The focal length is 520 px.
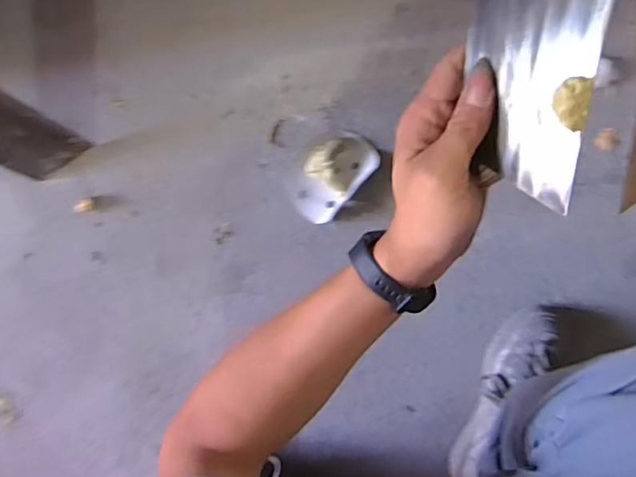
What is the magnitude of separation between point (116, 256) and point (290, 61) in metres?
0.33

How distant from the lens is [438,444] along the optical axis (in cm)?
69.5

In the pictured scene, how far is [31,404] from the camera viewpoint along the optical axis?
679 millimetres

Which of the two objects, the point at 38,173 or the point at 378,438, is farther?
the point at 378,438

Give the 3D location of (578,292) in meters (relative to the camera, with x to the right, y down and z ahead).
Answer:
(0.334, 0.069, 0.667)

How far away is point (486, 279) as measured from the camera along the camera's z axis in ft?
2.21

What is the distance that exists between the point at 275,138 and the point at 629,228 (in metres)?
0.45

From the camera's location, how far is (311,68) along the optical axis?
2.119ft

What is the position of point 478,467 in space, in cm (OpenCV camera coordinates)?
(18.8, 26.9, 61.1)

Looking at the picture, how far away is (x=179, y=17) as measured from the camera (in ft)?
2.09

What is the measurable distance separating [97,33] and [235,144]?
0.700ft

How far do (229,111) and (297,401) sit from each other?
15.53 inches

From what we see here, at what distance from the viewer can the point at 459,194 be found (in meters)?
0.29

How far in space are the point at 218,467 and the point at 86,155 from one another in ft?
1.45

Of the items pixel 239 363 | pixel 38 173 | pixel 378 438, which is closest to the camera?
pixel 239 363

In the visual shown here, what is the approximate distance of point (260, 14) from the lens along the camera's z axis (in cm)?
64.5

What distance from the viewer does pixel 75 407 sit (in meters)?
0.68

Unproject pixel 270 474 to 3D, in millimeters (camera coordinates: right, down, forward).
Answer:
(-59, 288, 636)

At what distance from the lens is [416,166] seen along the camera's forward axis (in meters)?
0.30

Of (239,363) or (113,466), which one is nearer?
(239,363)

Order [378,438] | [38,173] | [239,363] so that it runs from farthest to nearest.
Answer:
[378,438] → [38,173] → [239,363]

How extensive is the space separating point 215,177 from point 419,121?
1.289 feet
